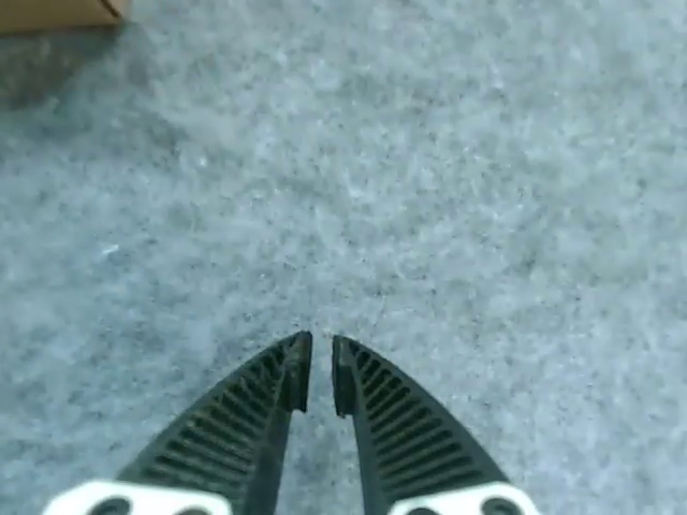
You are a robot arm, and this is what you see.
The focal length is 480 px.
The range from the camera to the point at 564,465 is 130 millimeters.
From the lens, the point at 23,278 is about 139 millimeters away.
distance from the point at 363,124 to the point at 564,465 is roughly 109 millimeters
